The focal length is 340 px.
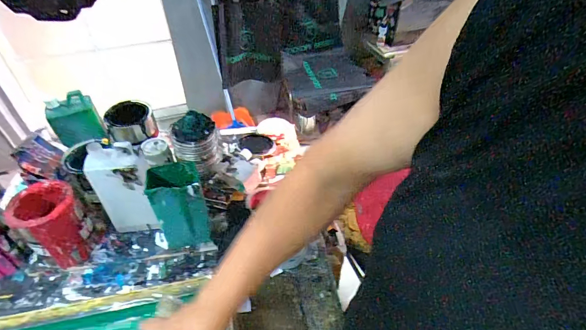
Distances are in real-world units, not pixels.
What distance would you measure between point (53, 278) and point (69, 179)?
0.654 feet

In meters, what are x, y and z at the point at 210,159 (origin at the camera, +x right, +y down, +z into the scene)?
(-0.195, -0.012, 0.809)

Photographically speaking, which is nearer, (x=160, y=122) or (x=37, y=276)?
(x=37, y=276)

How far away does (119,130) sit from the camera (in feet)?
2.606

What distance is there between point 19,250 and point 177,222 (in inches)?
13.49

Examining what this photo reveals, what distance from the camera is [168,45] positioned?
7.029 ft

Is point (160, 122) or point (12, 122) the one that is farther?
point (160, 122)

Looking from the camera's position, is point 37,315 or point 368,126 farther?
point 37,315

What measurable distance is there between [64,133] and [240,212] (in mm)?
463

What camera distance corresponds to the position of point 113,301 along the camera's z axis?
22.64 inches

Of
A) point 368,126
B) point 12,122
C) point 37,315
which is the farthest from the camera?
point 12,122

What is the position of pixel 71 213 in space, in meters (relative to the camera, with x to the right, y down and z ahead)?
(-0.408, 0.088, 0.628)

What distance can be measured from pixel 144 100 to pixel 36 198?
2252 millimetres

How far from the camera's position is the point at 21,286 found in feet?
2.199

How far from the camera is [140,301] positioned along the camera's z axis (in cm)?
58.1

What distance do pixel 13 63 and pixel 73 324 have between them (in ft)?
6.113

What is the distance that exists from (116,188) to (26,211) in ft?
0.505

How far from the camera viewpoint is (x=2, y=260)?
0.669 m

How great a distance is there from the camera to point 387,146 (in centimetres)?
38.6

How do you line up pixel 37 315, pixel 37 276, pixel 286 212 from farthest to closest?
1. pixel 37 276
2. pixel 37 315
3. pixel 286 212

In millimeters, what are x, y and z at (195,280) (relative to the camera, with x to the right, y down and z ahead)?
(-168, 201, 591)

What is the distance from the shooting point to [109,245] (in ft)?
2.368

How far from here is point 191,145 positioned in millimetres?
782
